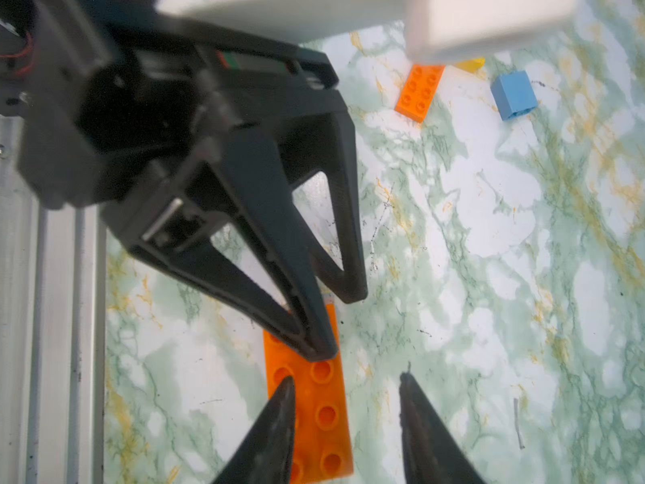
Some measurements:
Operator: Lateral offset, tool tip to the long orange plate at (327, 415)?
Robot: Around 0.4 in to the left.
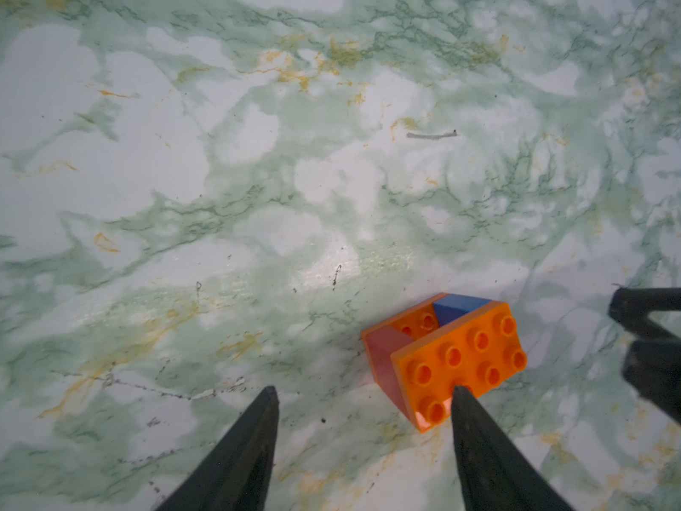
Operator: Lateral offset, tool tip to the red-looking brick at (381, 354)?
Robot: Around 0.5 in to the right.
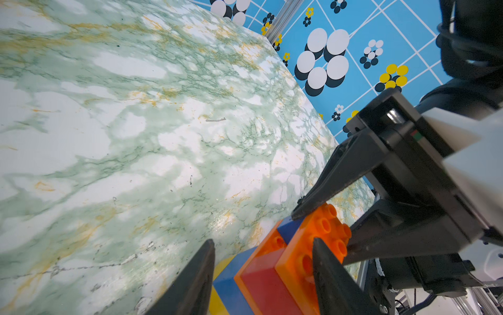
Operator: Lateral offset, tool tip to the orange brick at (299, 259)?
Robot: Around 0.9 in to the right.
